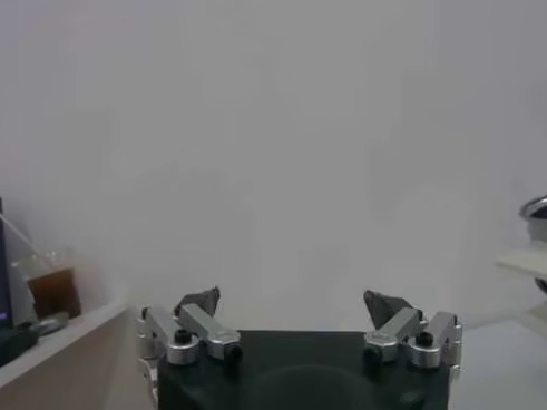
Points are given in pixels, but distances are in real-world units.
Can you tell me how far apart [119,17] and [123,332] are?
59.0cm

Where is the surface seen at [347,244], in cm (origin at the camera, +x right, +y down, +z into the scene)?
(13.0, 7.0, 64.4)

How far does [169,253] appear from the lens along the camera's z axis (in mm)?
686

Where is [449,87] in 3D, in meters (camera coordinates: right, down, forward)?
(0.294, -0.196, 0.603)

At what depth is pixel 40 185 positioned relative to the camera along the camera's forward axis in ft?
2.32

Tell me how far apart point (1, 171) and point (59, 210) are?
0.14 metres

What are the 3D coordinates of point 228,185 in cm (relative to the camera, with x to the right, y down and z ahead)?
(-8.0, -3.5, 66.2)

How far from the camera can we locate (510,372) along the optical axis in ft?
1.55

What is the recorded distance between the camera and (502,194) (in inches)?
23.73

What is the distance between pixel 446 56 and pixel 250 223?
0.44 meters

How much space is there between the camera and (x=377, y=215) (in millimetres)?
633

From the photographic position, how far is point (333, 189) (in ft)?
2.10

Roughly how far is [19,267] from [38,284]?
47 millimetres

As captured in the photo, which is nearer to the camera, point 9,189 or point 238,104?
point 238,104

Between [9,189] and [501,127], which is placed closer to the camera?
[501,127]

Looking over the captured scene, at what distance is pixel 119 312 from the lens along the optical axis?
0.67m

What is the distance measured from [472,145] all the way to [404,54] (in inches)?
7.49

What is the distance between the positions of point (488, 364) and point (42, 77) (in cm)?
89.2

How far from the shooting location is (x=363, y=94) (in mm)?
622

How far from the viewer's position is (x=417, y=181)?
0.62m
